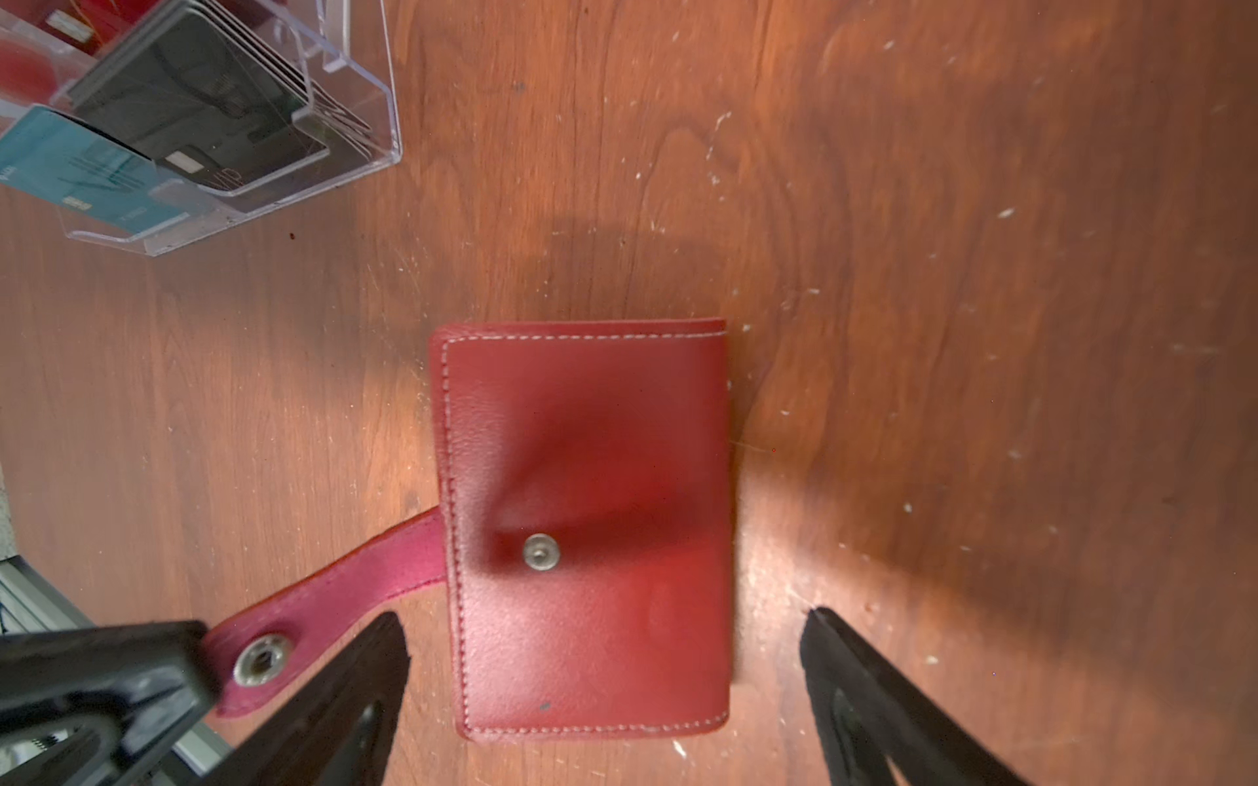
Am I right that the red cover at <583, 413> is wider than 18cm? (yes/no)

No

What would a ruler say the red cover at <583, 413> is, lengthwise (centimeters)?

10.0

